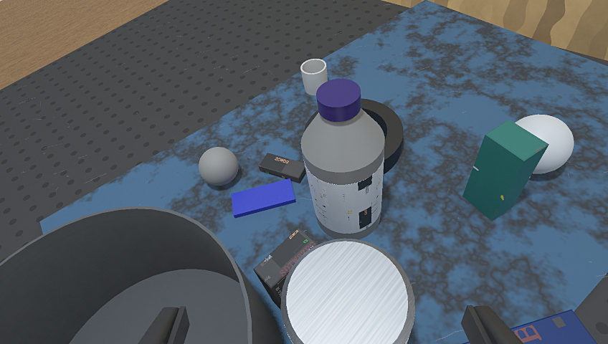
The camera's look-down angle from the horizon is 50 deg.
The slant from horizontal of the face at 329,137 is 57 deg.
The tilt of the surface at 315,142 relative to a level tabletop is 57 deg.
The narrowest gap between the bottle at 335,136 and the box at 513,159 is 8.1 cm.
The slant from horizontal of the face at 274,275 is 0 deg.
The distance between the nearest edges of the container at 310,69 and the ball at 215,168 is 14.4 cm.
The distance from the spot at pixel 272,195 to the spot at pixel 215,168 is 6.5 cm.
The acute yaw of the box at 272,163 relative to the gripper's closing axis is 27 deg.
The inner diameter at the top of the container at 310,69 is 3.0 cm.
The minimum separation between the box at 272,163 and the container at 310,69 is 11.8 cm.
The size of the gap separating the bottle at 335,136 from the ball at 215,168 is 9.5 cm.
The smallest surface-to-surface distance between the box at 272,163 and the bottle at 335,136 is 3.1 cm.
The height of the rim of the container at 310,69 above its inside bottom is 3.0 cm.
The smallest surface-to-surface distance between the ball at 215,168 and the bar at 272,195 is 1.3 cm.
